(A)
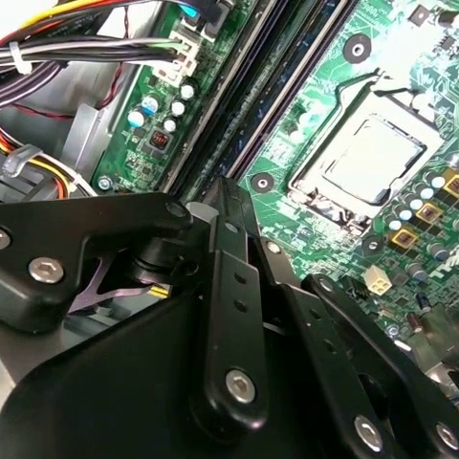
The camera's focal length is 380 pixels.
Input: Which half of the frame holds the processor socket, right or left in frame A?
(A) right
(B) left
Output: A
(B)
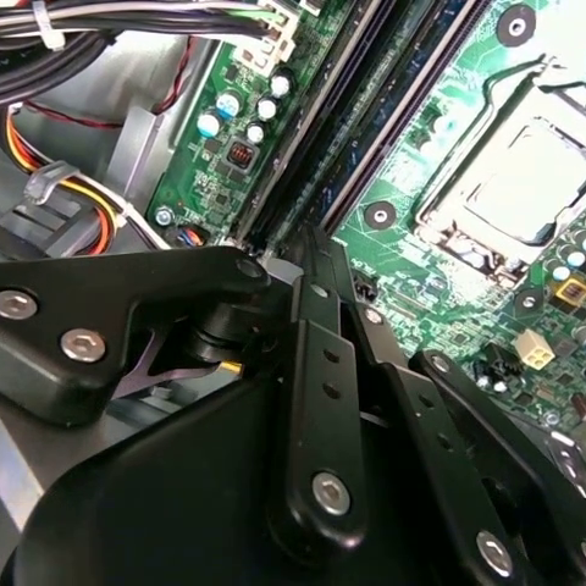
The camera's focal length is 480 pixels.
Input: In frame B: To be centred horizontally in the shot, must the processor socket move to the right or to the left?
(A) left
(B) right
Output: A
